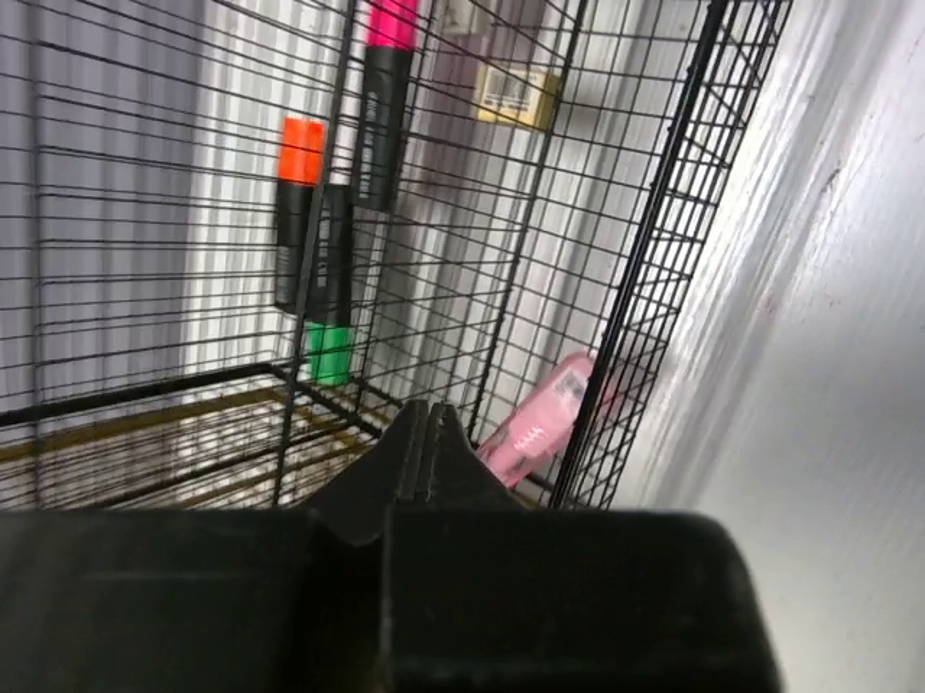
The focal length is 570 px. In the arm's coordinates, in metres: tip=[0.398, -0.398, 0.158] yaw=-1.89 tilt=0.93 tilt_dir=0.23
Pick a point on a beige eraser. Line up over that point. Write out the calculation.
Beige eraser: at (516, 94)
Where the gripper would land: (579, 367)
Gap right in the image ≈ -0.029 m
Gap up in the image ≈ 0.109 m
Image right, in the arm's axes = (cos(yaw), sin(yaw)) = (cos(-1.89), sin(-1.89)) = (-0.314, -0.949)
Image up, in the arm's axes = (-sin(yaw), cos(yaw)) = (0.949, -0.314)
Move = gap right × image right + gap up × image up = -0.029 × (-0.314, -0.949) + 0.109 × (0.949, -0.314) = (0.113, -0.007) m
Goal = tip + move = (0.398, -0.398) + (0.113, -0.007) = (0.511, -0.405) m
Length of the move = √(0.113² + (-0.007)²) = 0.113 m
Lined up before moving (within 0.02 m)? 0.113 ≥ 0.02, so no
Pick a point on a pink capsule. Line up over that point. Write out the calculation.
Pink capsule: at (542, 426)
Where the gripper would land: (579, 367)
Gap right in the image ≈ -0.012 m
Gap up in the image ≈ -0.026 m
Image right, in the arm's axes = (cos(yaw), sin(yaw)) = (cos(-1.89), sin(-1.89)) = (-0.314, -0.949)
Image up, in the arm's axes = (-sin(yaw), cos(yaw)) = (0.949, -0.314)
Move = gap right × image right + gap up × image up = -0.012 × (-0.314, -0.949) + (-0.026) × (0.949, -0.314) = (-0.021, 0.020) m
Goal = tip + move = (0.398, -0.398) + (-0.021, 0.020) = (0.377, -0.378) m
Length of the move = √((-0.021)² + 0.020²) = 0.029 m
Lined up before moving (within 0.02 m)? 0.029 ≥ 0.02, so no
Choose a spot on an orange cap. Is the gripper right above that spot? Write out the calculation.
Orange cap: at (302, 145)
Where the gripper would land: (579, 367)
Gap right in the image ≈ -0.150 m
Gap up in the image ≈ 0.103 m
Image right, in the arm's axes = (cos(yaw), sin(yaw)) = (cos(-1.89), sin(-1.89)) = (-0.314, -0.949)
Image up, in the arm's axes = (-sin(yaw), cos(yaw)) = (0.949, -0.314)
Move = gap right × image right + gap up × image up = -0.150 × (-0.314, -0.949) + 0.103 × (0.949, -0.314) = (0.145, 0.110) m
Goal = tip + move = (0.398, -0.398) + (0.145, 0.110) = (0.543, -0.288) m
Length of the move = √(0.145² + 0.110²) = 0.182 m
Lined up (within 0.02 m)? 0.182 ≥ 0.02, so no
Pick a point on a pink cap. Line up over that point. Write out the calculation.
Pink cap: at (388, 22)
Where the gripper would land: (579, 367)
Gap right in the image ≈ -0.088 m
Gap up in the image ≈ 0.148 m
Image right, in the arm's axes = (cos(yaw), sin(yaw)) = (cos(-1.89), sin(-1.89)) = (-0.314, -0.949)
Image up, in the arm's axes = (-sin(yaw), cos(yaw)) = (0.949, -0.314)
Move = gap right × image right + gap up × image up = -0.088 × (-0.314, -0.949) + 0.148 × (0.949, -0.314) = (0.168, 0.037) m
Goal = tip + move = (0.398, -0.398) + (0.168, 0.037) = (0.566, -0.361) m
Length of the move = √(0.168² + 0.037²) = 0.172 m
Lined up before moving (within 0.02 m)? 0.172 ≥ 0.02, so no
